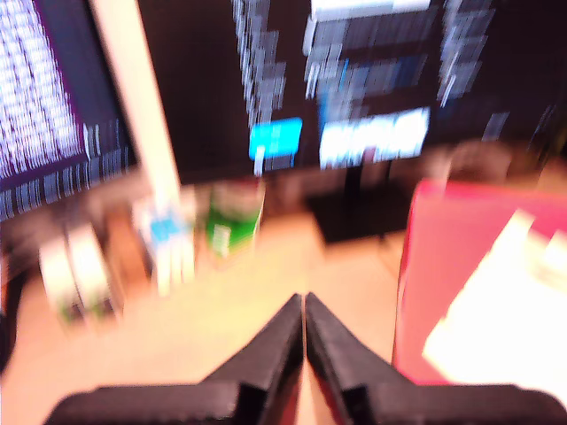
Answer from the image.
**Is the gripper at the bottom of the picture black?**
Yes, the gripper at the bottom is black.

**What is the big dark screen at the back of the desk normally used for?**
It is normally used for displaying text, images and other output from a computer.

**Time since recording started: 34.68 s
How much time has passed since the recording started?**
34.68 seconds have passed since the recording started.

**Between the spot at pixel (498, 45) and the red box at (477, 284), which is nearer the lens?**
Going with the red box at (477, 284).

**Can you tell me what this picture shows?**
It shows a blurry view of a light-coloured desk with dark monitors displaying text, a few small items beneath them, a red box-like object on the right, and black gripper fingers at the bottom.

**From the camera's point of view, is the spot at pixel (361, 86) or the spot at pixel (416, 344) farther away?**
It would be the spot at pixel (361, 86).

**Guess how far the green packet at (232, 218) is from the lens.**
24.4 inches or so.

